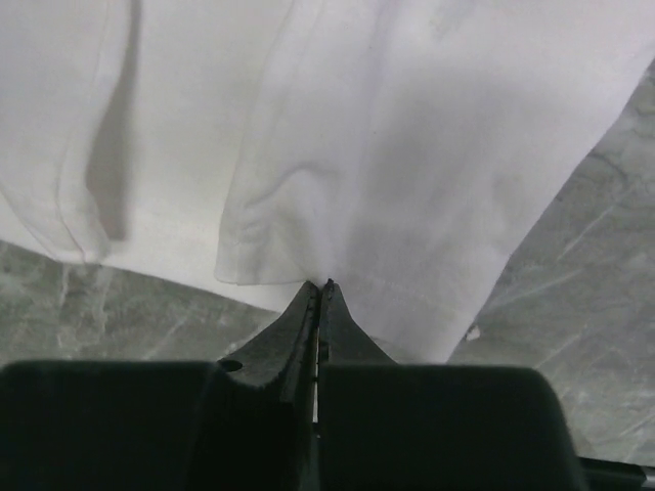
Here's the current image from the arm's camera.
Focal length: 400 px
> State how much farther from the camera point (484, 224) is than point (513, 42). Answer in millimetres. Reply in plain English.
31 mm behind.
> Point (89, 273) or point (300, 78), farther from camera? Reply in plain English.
Point (89, 273), it's more distant.
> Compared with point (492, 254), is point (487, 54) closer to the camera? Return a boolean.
True
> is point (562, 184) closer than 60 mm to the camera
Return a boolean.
False
